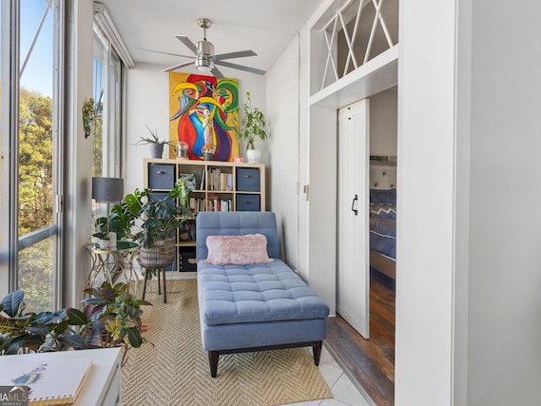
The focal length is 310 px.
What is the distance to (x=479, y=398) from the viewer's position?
1200 mm

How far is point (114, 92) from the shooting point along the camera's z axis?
3837mm

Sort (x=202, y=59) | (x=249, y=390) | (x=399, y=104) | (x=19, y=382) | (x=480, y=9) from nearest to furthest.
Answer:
1. (x=19, y=382)
2. (x=480, y=9)
3. (x=399, y=104)
4. (x=249, y=390)
5. (x=202, y=59)

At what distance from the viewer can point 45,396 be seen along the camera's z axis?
77cm

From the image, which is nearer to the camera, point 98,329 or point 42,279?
point 98,329

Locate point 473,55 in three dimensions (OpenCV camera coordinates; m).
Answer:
(0.74, -0.54, 1.14)

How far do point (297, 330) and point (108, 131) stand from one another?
10.1 feet

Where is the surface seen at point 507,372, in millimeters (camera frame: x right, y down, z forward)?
(934, 667, 1238)

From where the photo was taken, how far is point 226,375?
80.4 inches

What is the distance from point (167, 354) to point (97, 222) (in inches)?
47.9

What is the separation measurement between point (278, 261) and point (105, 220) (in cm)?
163

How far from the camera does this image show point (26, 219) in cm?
178

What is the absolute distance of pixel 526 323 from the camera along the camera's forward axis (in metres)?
1.27

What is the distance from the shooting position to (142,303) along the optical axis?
1.56 metres

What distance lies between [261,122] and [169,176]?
1.46 metres

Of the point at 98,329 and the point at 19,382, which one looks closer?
the point at 19,382

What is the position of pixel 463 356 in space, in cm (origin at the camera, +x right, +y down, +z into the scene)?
(72, 57, 117)

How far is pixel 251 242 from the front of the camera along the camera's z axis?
10.6ft

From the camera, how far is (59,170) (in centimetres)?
218

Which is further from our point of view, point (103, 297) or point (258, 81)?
point (258, 81)

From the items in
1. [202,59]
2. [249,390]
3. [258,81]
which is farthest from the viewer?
[258,81]

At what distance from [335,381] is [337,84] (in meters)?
2.12

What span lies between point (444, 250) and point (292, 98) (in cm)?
263
